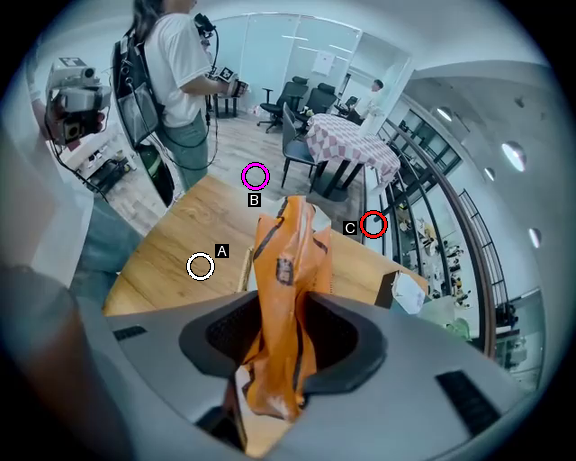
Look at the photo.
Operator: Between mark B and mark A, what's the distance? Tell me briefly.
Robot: It's about 5.0 feet.
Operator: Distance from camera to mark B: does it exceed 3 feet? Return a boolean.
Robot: True
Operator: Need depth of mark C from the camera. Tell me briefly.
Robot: I'd estimate 4.8 feet.
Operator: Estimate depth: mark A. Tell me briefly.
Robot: Looks like 1.0 feet.
